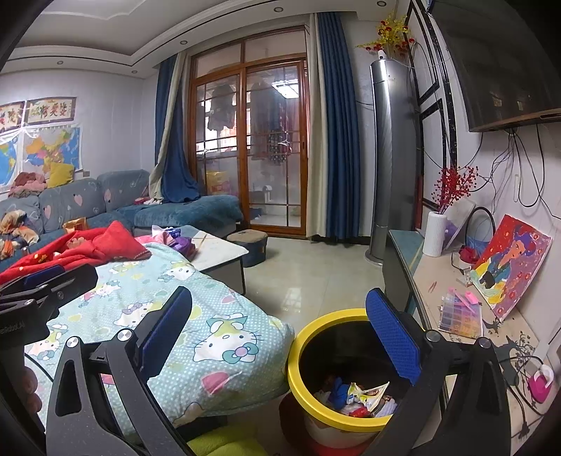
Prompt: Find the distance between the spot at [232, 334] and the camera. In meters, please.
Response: 0.28

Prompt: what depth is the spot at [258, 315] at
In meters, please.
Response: 0.34

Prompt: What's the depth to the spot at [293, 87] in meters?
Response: 2.12

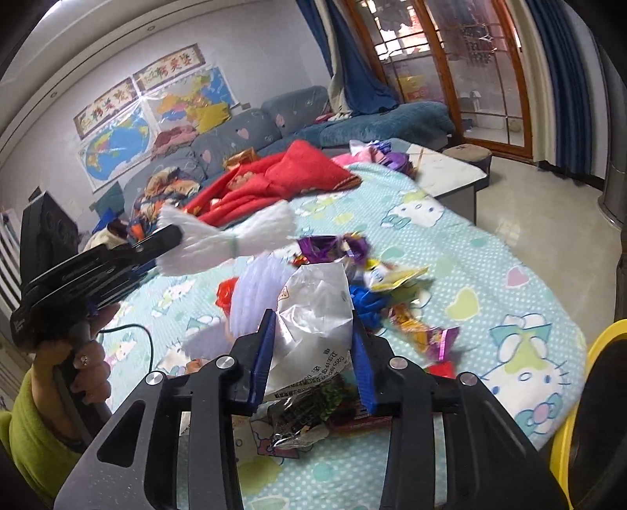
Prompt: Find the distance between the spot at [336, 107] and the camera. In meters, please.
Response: 2.16

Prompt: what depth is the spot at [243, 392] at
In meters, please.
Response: 0.07

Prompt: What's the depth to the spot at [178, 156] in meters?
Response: 2.09

